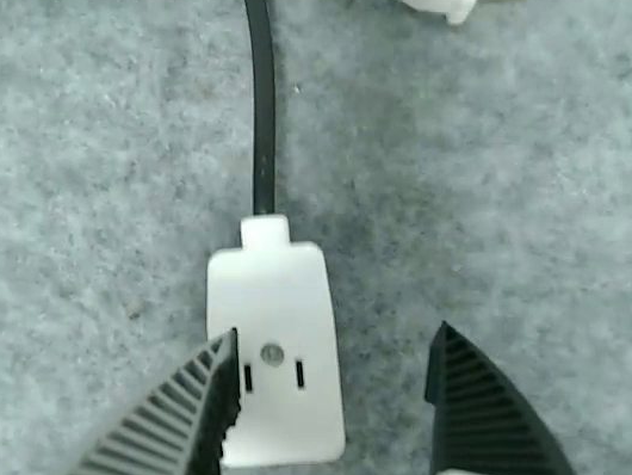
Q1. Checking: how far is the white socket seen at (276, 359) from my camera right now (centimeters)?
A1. 13.2 centimeters.

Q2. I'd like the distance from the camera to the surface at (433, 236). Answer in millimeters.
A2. 158 millimeters.

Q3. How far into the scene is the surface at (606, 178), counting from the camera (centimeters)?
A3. 16.3 centimeters.

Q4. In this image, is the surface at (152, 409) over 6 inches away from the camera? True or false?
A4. False.

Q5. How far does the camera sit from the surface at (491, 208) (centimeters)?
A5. 16.0 centimeters.

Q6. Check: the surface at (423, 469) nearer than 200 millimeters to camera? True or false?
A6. True.

